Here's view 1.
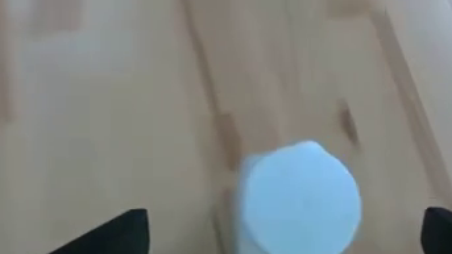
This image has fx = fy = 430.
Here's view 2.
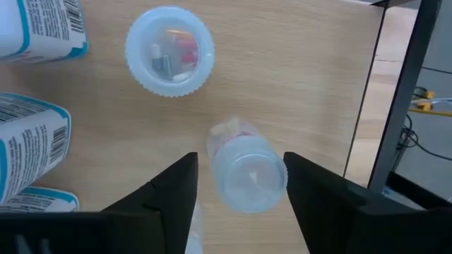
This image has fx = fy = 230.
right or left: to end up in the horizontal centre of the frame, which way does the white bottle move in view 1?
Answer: left
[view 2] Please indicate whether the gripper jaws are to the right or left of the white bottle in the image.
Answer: right
